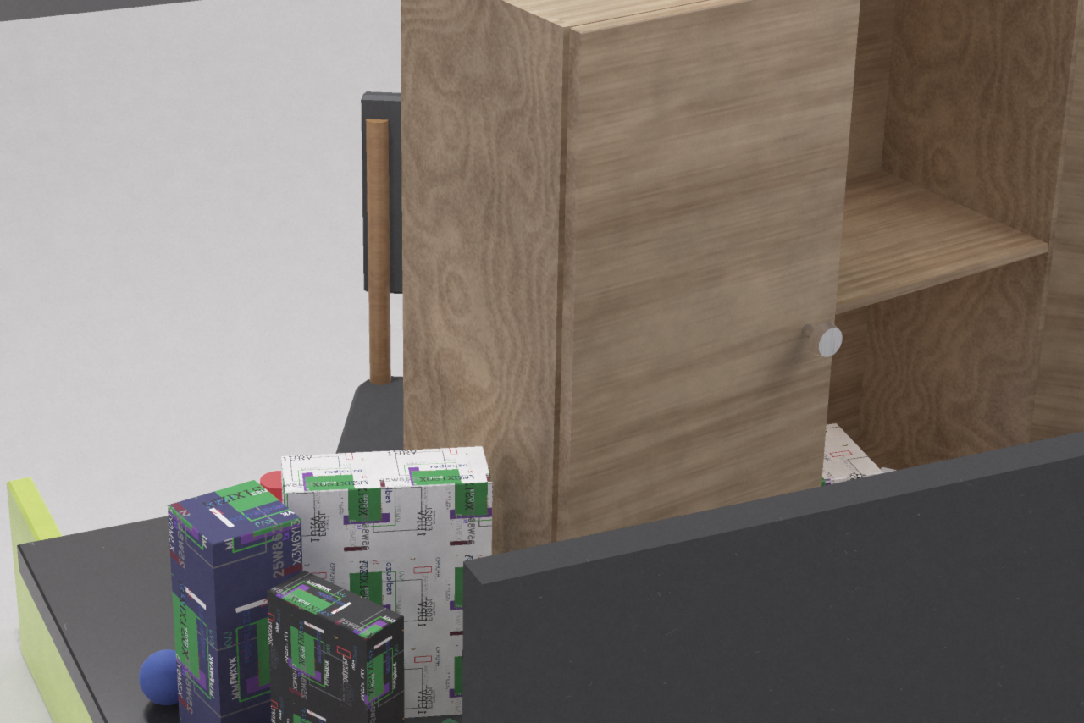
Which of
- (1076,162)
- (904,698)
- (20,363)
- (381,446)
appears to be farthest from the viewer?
(20,363)

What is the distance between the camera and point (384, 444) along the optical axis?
114.18 inches

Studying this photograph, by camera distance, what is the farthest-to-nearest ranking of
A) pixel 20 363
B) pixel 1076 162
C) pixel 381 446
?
pixel 20 363
pixel 381 446
pixel 1076 162

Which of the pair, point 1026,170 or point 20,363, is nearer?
point 1026,170

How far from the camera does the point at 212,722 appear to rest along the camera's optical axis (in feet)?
5.685

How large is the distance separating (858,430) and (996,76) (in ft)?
1.348

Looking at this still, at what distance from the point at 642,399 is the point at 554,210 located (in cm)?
17.5

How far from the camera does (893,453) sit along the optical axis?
7.232 feet

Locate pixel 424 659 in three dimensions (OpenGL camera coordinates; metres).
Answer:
(-0.090, -0.227, -1.792)

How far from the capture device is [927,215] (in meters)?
2.027

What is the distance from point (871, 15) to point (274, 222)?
2.843 m

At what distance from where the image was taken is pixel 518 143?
1.667 metres

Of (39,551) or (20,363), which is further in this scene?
(20,363)

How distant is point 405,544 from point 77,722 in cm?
136.2

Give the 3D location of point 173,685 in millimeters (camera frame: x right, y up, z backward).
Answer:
(-283, -249, -1800)

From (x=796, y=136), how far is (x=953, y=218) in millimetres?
335

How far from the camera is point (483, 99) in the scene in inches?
66.64

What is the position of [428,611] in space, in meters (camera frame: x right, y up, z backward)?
(-0.086, -0.189, -1.774)

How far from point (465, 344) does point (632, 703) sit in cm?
81.0

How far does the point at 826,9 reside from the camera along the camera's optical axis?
170.4 cm

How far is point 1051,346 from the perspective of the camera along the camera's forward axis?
2013mm

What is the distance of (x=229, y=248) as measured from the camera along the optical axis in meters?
4.638

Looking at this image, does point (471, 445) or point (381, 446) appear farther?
point (381, 446)
